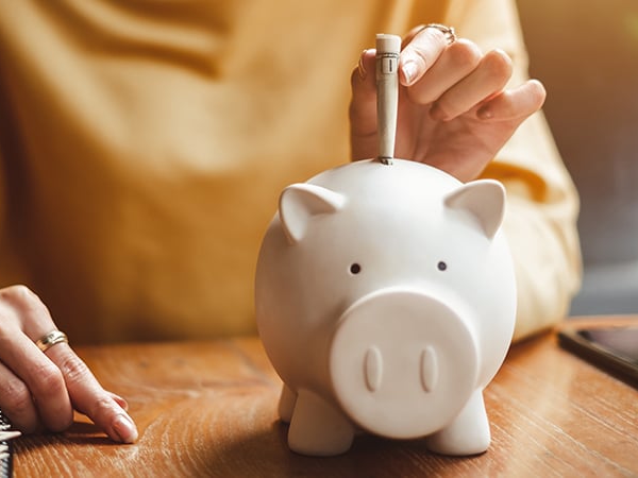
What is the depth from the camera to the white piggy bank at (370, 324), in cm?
59.8
